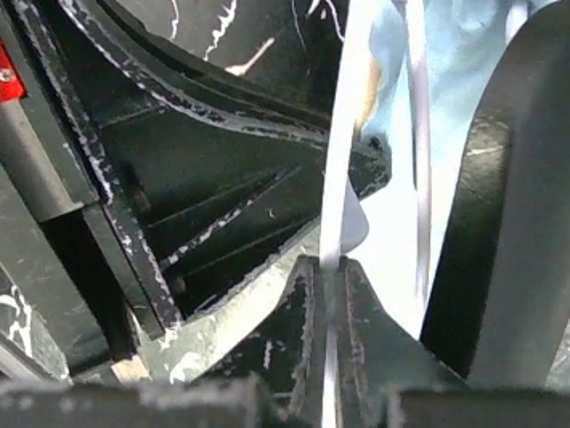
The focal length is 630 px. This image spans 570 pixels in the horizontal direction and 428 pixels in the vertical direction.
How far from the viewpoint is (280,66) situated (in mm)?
217

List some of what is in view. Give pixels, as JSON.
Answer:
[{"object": "open black glasses case", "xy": [541, 177]}]

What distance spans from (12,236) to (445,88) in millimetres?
113

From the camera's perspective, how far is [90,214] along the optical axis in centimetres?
14.2

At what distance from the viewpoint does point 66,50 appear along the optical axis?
0.128 meters

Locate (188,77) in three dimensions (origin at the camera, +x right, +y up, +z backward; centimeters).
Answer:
(-2.5, 3.6, -16.7)

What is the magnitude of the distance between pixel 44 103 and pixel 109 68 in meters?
0.019

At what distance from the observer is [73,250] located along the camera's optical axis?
14.3 centimetres

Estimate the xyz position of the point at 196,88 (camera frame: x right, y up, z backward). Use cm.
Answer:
(-2.1, 3.0, -15.1)

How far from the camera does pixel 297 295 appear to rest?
0.381 ft

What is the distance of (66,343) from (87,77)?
0.061 metres

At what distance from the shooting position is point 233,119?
0.501ft

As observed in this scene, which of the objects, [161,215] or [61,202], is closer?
[61,202]

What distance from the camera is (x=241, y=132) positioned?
0.162m

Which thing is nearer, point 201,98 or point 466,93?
point 201,98

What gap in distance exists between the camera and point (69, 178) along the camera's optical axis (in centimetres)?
13.2

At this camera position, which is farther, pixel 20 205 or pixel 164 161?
pixel 164 161

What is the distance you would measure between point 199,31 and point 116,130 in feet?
0.323
